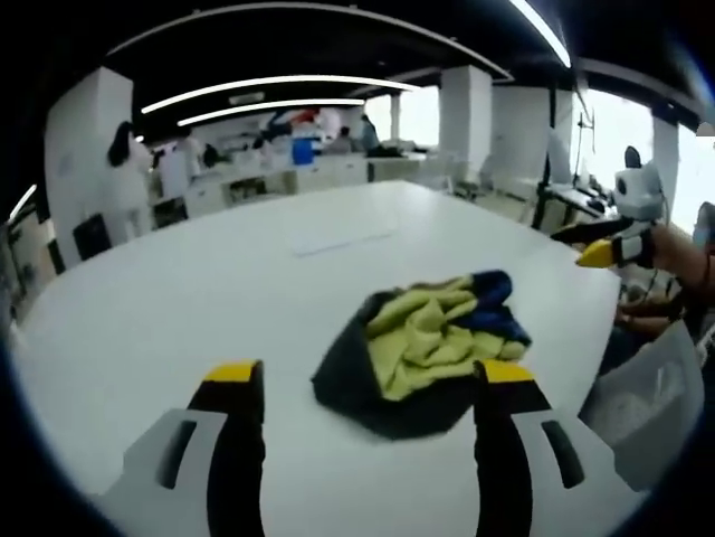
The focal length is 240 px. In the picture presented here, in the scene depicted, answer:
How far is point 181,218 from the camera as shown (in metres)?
2.19

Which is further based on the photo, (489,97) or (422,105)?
(422,105)

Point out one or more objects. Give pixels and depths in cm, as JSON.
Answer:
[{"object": "garment", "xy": [430, 347], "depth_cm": 26.9}, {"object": "table", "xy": [168, 302], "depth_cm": 35.8}]

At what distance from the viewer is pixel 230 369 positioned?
88 mm

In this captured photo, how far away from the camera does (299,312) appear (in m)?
0.36

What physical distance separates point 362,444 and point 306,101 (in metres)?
7.08

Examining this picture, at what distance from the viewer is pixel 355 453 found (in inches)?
6.83

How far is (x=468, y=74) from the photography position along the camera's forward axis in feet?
9.84

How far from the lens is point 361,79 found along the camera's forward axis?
169.53 inches

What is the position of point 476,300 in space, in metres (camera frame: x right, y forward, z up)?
(0.162, 0.319, -0.055)

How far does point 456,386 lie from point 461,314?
103mm

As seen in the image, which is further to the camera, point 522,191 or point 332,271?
point 522,191

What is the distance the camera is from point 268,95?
4807 millimetres

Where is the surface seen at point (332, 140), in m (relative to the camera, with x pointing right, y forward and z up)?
(-0.676, 4.336, 2.463)

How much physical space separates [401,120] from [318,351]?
650.6 centimetres

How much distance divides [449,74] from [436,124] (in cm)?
136.3

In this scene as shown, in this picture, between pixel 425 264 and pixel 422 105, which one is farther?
pixel 422 105

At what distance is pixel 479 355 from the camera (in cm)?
25.7
